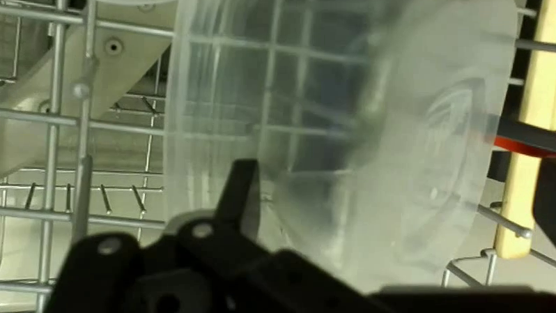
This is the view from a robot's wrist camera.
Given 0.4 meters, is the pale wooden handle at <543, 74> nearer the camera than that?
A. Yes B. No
A
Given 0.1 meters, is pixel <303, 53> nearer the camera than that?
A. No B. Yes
A
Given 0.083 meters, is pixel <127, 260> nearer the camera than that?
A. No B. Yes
A
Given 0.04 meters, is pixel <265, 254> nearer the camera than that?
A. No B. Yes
A
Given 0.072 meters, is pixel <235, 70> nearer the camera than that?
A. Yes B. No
B
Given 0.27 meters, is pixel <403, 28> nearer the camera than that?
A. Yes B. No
A
